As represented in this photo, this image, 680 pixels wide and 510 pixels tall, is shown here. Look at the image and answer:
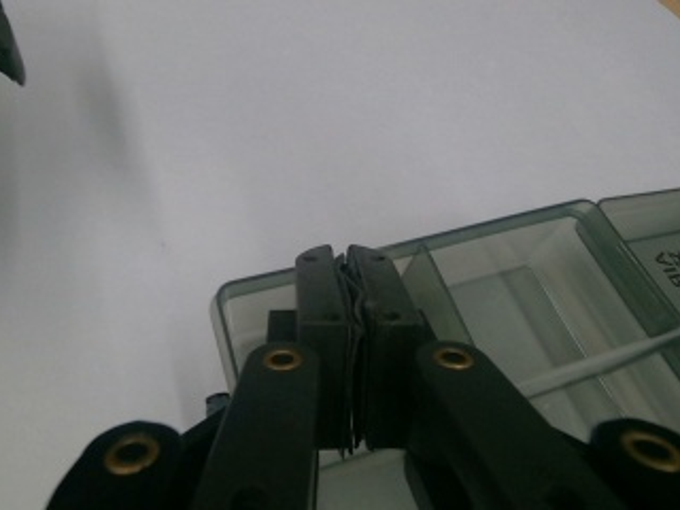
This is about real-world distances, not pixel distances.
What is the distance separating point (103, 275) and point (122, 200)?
3.5 centimetres

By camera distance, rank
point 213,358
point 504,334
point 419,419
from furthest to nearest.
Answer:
1. point 504,334
2. point 213,358
3. point 419,419

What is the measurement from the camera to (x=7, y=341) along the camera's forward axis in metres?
0.149

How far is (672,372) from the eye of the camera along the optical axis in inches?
5.85

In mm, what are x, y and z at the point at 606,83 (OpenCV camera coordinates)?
(145, -94, 264)

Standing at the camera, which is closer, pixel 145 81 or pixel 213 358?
pixel 213 358

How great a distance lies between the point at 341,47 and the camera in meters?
0.251

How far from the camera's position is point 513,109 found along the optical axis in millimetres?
244

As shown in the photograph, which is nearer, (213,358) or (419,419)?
(419,419)

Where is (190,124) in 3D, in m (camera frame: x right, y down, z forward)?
(-0.070, -0.061, 0.209)

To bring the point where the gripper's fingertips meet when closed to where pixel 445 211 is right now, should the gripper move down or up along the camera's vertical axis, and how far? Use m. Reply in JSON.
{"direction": "up", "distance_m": 0.027}

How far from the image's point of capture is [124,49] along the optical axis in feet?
0.749

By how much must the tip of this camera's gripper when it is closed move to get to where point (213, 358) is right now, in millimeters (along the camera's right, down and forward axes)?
(-43, 27, 45)

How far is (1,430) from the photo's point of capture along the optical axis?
0.445 feet

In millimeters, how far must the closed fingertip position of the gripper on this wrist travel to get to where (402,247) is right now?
38

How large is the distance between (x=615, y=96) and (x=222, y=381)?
250 millimetres

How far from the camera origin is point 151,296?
16.5cm

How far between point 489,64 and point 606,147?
0.244 ft

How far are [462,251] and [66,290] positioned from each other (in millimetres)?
142

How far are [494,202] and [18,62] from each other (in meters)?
0.190

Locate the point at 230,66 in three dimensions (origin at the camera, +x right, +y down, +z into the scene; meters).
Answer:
(-0.056, -0.096, 0.232)

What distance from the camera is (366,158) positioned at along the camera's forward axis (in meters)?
0.214

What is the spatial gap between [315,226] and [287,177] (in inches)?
1.10

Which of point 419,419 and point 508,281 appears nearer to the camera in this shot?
point 419,419

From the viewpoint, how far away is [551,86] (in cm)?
25.8

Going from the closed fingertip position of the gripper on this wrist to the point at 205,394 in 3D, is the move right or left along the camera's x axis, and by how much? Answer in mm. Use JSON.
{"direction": "left", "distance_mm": 44}

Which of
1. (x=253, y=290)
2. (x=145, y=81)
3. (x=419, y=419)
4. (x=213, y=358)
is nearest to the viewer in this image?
(x=419, y=419)
